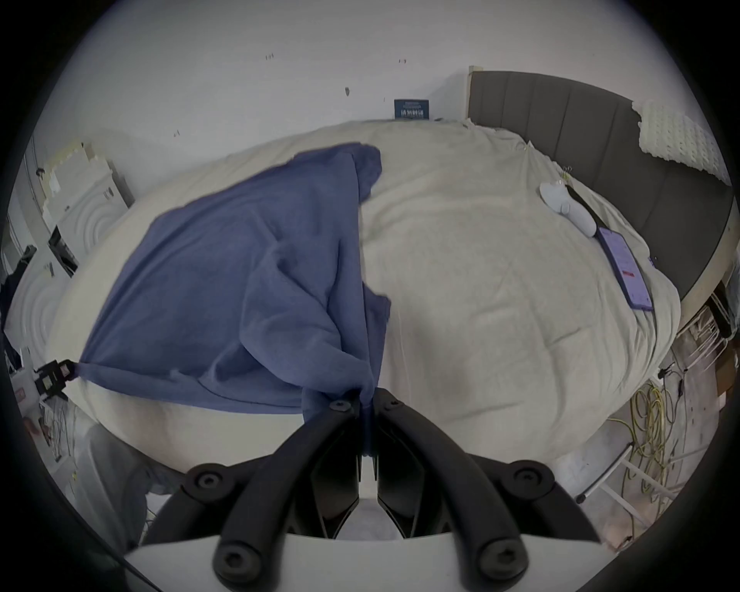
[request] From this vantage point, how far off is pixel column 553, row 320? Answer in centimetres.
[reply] Somewhere near 17.0 cm.
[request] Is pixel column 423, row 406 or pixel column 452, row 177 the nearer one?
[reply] Going with pixel column 423, row 406.
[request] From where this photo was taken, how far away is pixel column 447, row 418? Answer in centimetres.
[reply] Its depth is about 13.8 cm.
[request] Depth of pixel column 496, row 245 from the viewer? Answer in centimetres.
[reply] Close to 23.3 cm.
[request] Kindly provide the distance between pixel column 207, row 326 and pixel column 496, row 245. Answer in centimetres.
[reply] 33.9 cm
